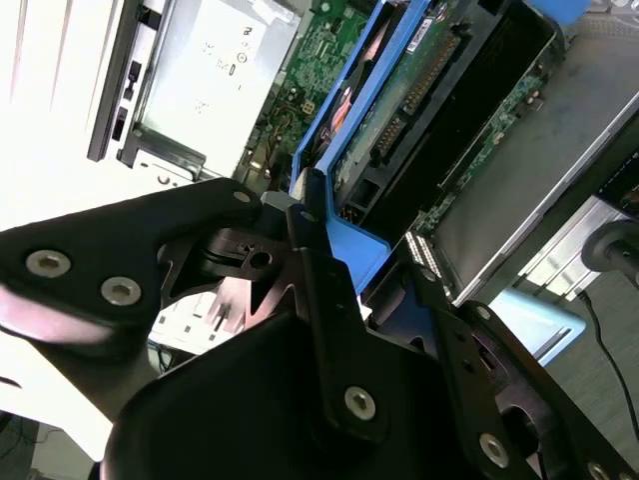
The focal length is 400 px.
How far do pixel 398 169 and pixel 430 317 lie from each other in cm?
5.2

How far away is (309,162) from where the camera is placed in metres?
0.211

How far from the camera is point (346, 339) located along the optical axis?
0.078 metres

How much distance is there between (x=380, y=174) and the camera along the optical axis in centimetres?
13.3

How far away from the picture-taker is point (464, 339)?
3.80 inches

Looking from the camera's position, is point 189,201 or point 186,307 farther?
point 186,307

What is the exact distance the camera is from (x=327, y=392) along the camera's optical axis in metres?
0.065

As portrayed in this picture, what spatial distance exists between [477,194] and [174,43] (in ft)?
1.104

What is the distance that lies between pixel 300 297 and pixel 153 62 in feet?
0.810

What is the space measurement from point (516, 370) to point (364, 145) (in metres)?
0.085

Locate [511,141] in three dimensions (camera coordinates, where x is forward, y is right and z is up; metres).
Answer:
(0.423, 0.208, 0.103)

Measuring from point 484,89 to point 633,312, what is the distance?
2112 mm

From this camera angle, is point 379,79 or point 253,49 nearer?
point 379,79

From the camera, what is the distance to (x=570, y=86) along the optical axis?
0.374 meters

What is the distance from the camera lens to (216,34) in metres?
0.260

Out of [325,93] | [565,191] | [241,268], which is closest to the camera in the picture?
[241,268]

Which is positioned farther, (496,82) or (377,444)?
(496,82)

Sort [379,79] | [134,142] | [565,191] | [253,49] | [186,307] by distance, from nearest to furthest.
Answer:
[379,79], [253,49], [134,142], [565,191], [186,307]

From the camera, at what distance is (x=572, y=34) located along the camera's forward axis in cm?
39.8

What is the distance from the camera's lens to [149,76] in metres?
0.270

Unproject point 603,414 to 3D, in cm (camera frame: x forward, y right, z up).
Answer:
(205.6, 149.8, -92.9)

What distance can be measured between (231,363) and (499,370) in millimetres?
76

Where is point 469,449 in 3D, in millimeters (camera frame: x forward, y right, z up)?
(68, 26, -37)
